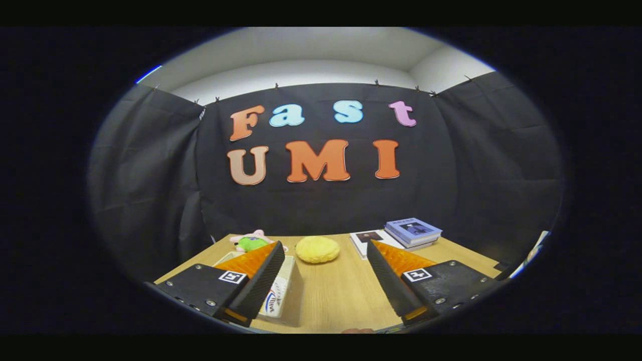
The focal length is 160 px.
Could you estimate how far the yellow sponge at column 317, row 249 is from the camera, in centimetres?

Roughly 51.0 centimetres from the viewpoint.

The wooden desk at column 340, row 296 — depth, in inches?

About 13.8 inches.

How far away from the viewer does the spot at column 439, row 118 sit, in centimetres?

Depth: 94.4 centimetres.

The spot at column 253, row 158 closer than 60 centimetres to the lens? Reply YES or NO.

NO

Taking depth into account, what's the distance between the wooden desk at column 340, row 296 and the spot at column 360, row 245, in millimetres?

That's roughly 324 millimetres.

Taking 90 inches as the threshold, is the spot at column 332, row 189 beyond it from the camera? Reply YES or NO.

NO

